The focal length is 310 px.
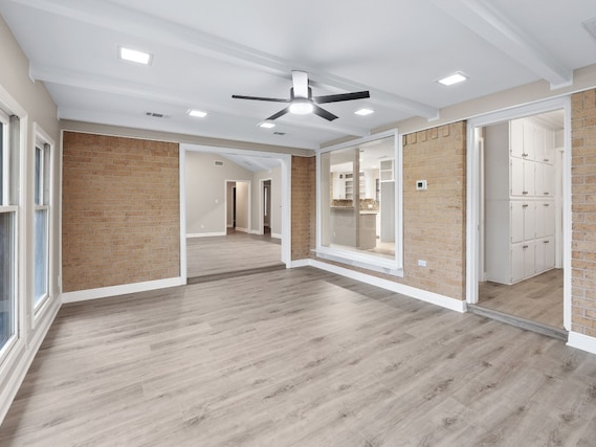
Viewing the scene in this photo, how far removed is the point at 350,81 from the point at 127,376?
3.23 metres

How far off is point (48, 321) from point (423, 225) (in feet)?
14.9

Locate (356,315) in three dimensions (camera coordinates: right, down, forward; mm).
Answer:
(703, 1095, 3673)

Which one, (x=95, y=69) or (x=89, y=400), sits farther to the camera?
(x=95, y=69)

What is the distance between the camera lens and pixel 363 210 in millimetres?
6193

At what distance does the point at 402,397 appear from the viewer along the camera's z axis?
210 cm

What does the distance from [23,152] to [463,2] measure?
3.21 m

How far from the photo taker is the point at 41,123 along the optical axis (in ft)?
10.2

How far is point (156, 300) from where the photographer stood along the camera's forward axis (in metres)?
4.34

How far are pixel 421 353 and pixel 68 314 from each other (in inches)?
158

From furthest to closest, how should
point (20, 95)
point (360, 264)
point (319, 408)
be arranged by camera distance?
1. point (360, 264)
2. point (20, 95)
3. point (319, 408)

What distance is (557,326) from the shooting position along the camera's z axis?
9.83 ft

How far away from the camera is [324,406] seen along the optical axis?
6.65 feet

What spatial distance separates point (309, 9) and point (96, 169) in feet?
12.7

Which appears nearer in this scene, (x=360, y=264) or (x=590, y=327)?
(x=590, y=327)

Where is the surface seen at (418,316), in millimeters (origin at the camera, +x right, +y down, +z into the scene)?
(1413, 1091, 3587)

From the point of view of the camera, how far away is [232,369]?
2.53 metres

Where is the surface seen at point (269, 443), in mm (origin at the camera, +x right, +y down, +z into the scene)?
(-152, 1214, 1729)

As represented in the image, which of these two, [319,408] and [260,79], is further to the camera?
[260,79]

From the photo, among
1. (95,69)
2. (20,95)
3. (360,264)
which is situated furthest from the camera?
(360,264)

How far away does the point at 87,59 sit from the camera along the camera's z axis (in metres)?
2.68

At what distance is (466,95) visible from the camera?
3.44 m

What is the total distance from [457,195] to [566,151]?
1.14m
